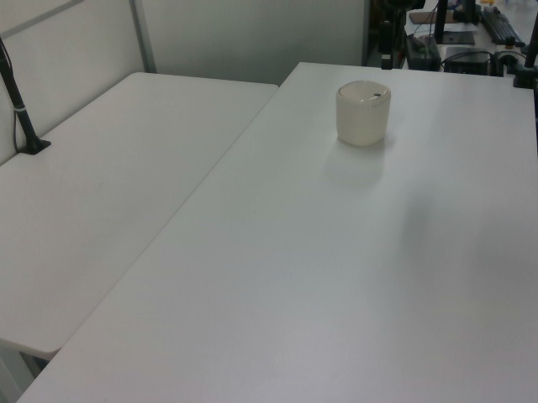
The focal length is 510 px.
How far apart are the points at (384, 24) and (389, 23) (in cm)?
1.0
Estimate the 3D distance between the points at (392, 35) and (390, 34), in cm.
0.4
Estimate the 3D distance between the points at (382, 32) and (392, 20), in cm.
3.3
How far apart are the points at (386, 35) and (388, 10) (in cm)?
4.7
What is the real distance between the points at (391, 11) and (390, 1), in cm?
1.9
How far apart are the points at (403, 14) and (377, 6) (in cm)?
6.2
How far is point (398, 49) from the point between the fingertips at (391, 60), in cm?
4.3
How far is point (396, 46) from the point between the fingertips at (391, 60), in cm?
4.4
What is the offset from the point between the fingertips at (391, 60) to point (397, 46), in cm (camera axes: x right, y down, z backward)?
1.8, -3.4, -2.1
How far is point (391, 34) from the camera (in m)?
0.959
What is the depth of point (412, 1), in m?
0.963
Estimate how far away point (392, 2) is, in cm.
95.3
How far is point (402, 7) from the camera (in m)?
0.960
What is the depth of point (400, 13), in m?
1.006
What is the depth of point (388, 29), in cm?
95.7
